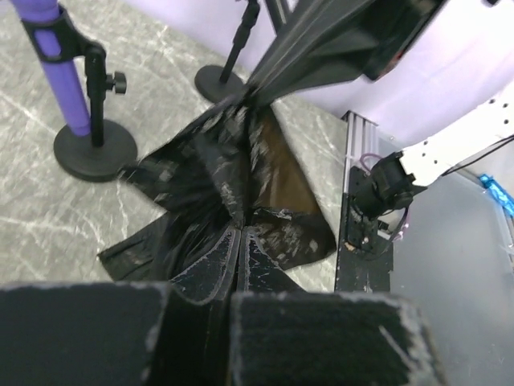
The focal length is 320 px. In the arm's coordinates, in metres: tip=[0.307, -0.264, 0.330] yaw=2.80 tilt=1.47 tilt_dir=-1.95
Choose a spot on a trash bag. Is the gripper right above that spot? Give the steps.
Trash bag: at (229, 170)
Where the gripper would land: (161, 335)
Error right in the image ~ -0.013 m (as if seen from straight overhead; perspective puts the point's pixel right of the landing spot)
Error up in the image ~ 0.025 m
Image right, in the arm's axes = (cos(yaw), sin(yaw)) = (cos(2.80), sin(2.80)) = (-0.942, 0.335)
Image up, in the arm's axes = (-sin(yaw), cos(yaw)) = (-0.335, -0.942)
Move = error right * image right + error up * image up = -0.013 * (-0.942, 0.335) + 0.025 * (-0.335, -0.942) = (0.004, -0.028) m
New position = tip + move = (0.307, -0.264) + (0.004, -0.028) = (0.311, -0.292) m
Distance to move = sqrt(0.004**2 + (-0.028)**2) = 0.028 m
Lined up (within 0.02 m)? 0.028 >= 0.02, so no
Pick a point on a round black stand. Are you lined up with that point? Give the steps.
Round black stand: at (91, 164)
Where the gripper would land: (161, 335)
Error right in the image ~ -0.141 m
Error up in the image ~ 0.215 m
Image right, in the arm's axes = (cos(yaw), sin(yaw)) = (cos(2.80), sin(2.80)) = (-0.942, 0.335)
Image up, in the arm's axes = (-sin(yaw), cos(yaw)) = (-0.335, -0.942)
Move = error right * image right + error up * image up = -0.141 * (-0.942, 0.335) + 0.215 * (-0.335, -0.942) = (0.061, -0.250) m
New position = tip + move = (0.307, -0.264) + (0.061, -0.250) = (0.368, -0.514) m
Distance to move = sqrt(0.061**2 + (-0.250)**2) = 0.257 m
Lined up (within 0.02 m)? 0.257 >= 0.02, so no
